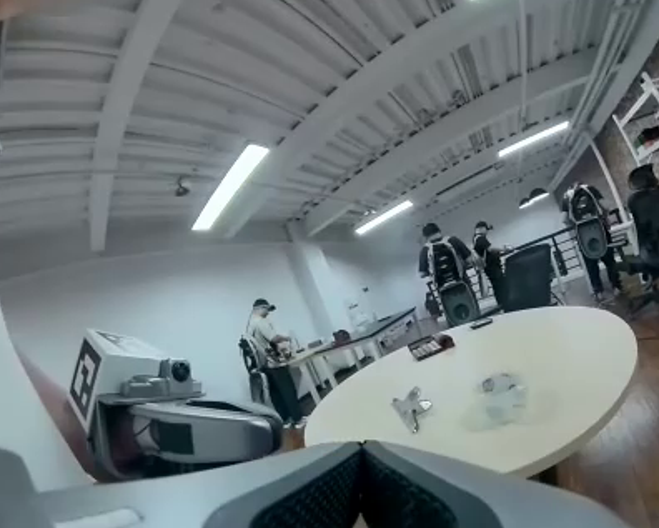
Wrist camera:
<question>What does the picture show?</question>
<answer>A gripper's view of a round table in a large white room, with people wearing backpack-like gear in the background.</answer>
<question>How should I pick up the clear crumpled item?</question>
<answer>Pinch it gently from above.</answer>
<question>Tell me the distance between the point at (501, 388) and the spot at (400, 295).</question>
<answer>483 centimeters</answer>
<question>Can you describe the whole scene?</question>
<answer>A wide-angle view shows a room with white walls, a beamed ceiling and bright strip lights. A pale round table with a few small items on it stands in front of the gripper, and another gripper-like device with a camera and a black-and-white marker is on the left. Several people wearing backpack-like gear stand further back, one of them at a long table by the wall.</answer>
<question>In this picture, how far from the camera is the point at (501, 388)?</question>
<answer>36 centimeters</answer>
